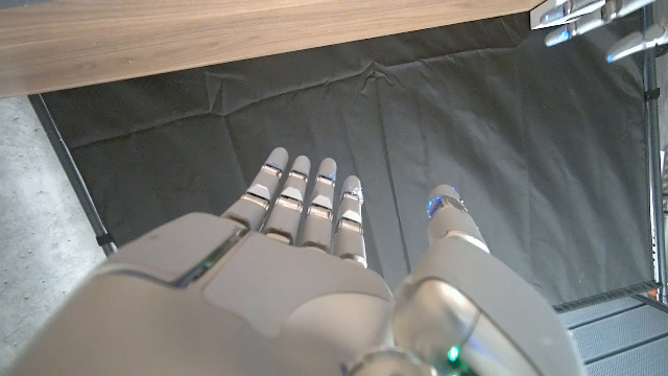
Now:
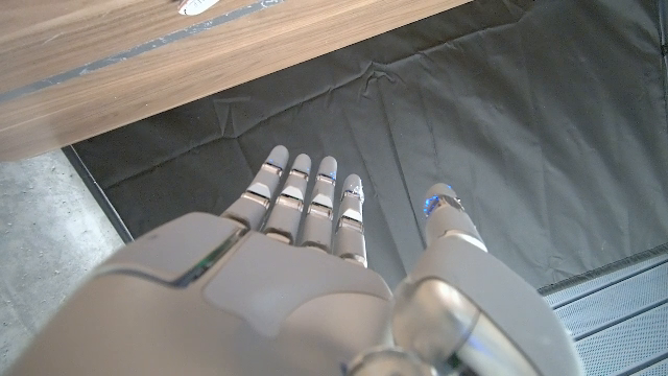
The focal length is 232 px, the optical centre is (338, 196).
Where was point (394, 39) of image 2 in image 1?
[396, 42]
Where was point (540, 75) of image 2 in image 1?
[532, 101]
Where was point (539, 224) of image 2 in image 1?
[521, 248]
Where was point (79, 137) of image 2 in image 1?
[50, 86]
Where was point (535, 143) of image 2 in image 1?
[523, 167]
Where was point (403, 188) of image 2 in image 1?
[391, 193]
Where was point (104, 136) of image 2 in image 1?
[80, 92]
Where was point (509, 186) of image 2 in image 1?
[495, 206]
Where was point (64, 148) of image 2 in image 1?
[31, 96]
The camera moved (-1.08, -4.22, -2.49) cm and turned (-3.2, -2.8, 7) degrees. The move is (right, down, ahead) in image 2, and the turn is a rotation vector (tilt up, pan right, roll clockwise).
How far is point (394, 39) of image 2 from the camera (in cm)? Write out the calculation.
Match in image 1: (396, 42)
Lens distortion: small, but non-square pixels can throw off triangulation
Depth ≈ 58.2 cm
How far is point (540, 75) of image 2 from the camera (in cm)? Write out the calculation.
Match in image 1: (532, 101)
Lens distortion: small, but non-square pixels can throw off triangulation
Depth ≈ 62.3 cm
